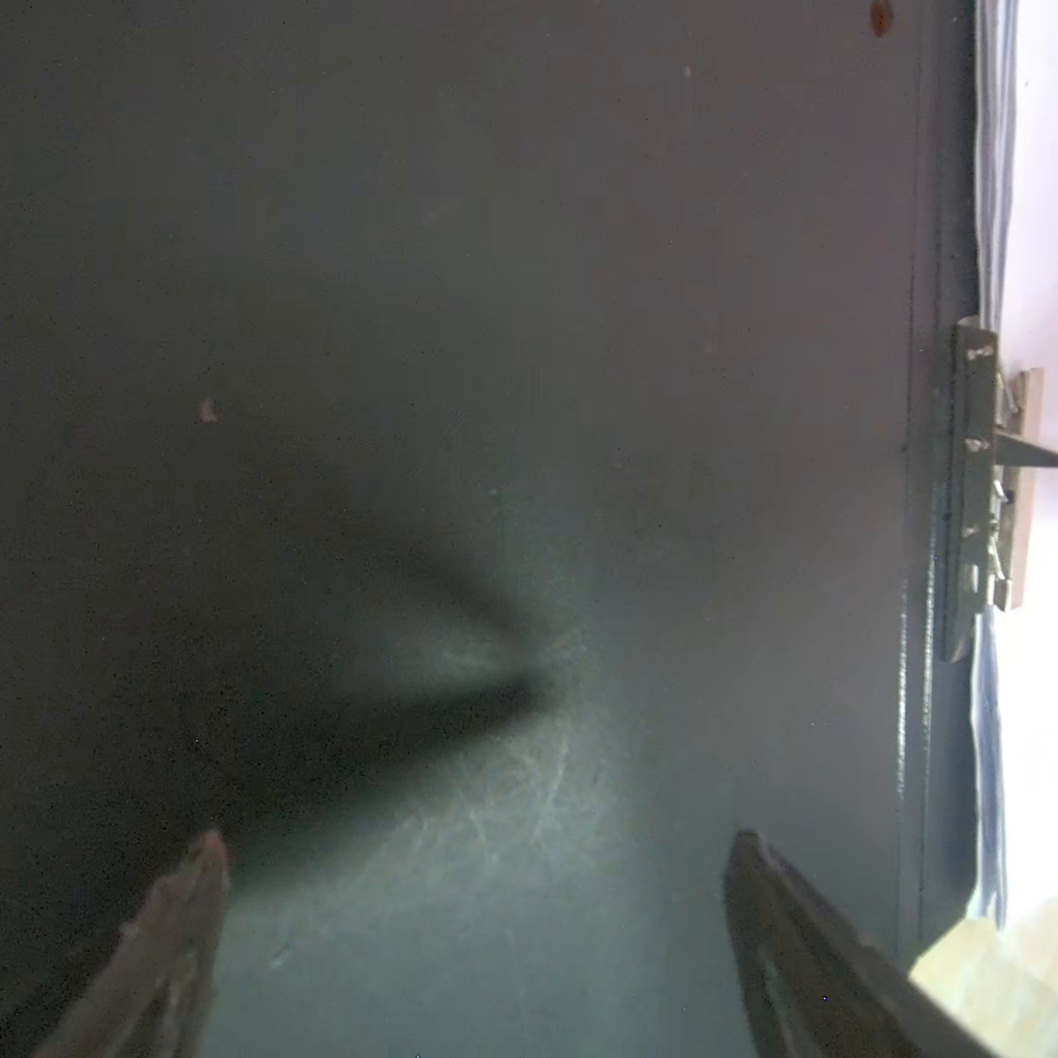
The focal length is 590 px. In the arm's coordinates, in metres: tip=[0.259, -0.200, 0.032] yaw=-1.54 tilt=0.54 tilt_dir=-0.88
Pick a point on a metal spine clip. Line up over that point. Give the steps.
Metal spine clip: pixel (974, 487)
Spot straight below the gripper: (419, 801)
Error right in the picture ≈ 0.172 m
Error up in the picture ≈ 0.050 m
Picture right, in the arm's axes = (cos(yaw), sin(yaw)) = (cos(-1.54), sin(-1.54)) = (0.031, -1.000)
Picture up, in the arm's axes = (-sin(yaw), cos(yaw)) = (1.000, 0.031)
Move = error right × picture right + error up × picture up = 0.172 × (0.031, -1.000) + 0.050 × (1.000, 0.031) = (0.055, -0.170) m
Target = tip + move = (0.259, -0.200) + (0.055, -0.170) = (0.314, -0.370) m
Distance to move = √(0.055² + (-0.170)²) = 0.179 m
Lined up before the move (within 0.02 m)? 0.179 ≥ 0.02, so no
